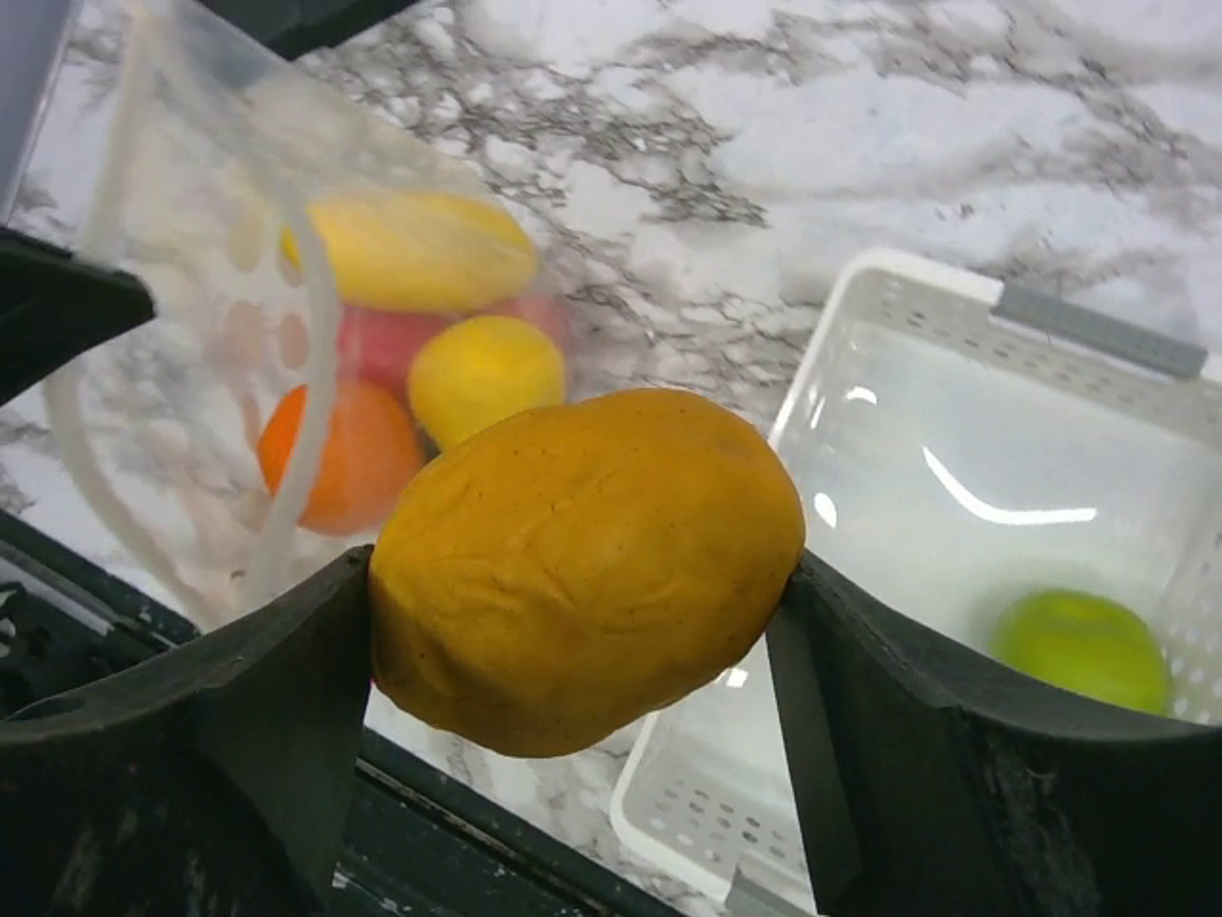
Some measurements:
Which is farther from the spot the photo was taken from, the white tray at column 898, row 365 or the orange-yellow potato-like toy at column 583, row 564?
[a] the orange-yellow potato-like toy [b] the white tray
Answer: b
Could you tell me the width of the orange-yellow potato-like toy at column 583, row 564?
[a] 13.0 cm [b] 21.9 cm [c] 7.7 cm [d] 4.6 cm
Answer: c
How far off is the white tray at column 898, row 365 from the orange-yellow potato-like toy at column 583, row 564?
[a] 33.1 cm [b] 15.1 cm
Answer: a
